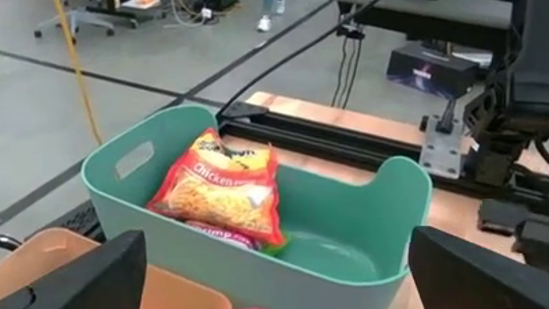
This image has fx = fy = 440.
Query: Estimate how far from the lens pixel (124,180) is. (Unit: millimeters) Digits only.
Result: 414
Query: Distance between pixel (166,17) and pixel (327,87) please
(Unit: millimeters) Digits only.
Result: 2065
Query: Who's farther from the camera here, pixel (166,17) or pixel (327,87)?
Result: pixel (166,17)
Query: From the camera, how far is pixel (168,225)? (Unit: millimeters) Digits only.
Result: 305
Query: quick check: pixel (72,127) or pixel (346,149) closer to cam?
Result: pixel (346,149)
